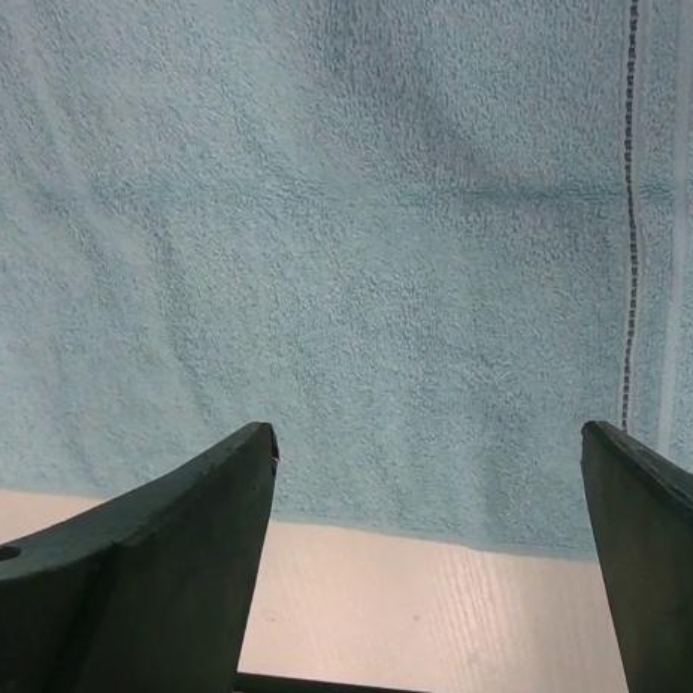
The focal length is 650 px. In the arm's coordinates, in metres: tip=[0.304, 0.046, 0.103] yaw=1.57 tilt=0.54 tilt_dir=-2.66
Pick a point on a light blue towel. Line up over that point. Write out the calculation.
Light blue towel: at (187, 217)
Where the gripper would land: (498, 304)
Gap right in the picture ≈ -0.125 m
Gap up in the picture ≈ 0.025 m
Picture right, in the arm's axes = (cos(yaw), sin(yaw)) = (cos(1.57), sin(1.57)) = (0.001, 1.000)
Picture up, in the arm's axes = (-sin(yaw), cos(yaw)) = (-1.000, 0.001)
Move = gap right · picture right + gap up · picture up = -0.125 · (0.001, 1.000) + 0.025 · (-1.000, 0.001) = (-0.025, -0.125) m
Goal = tip + move = (0.304, 0.046) + (-0.025, -0.125) = (0.279, -0.079) m
Distance to move = √((-0.025)² + (-0.125)²) = 0.127 m
Already lined up (within 0.02 m)? 0.127 ≥ 0.02, so no
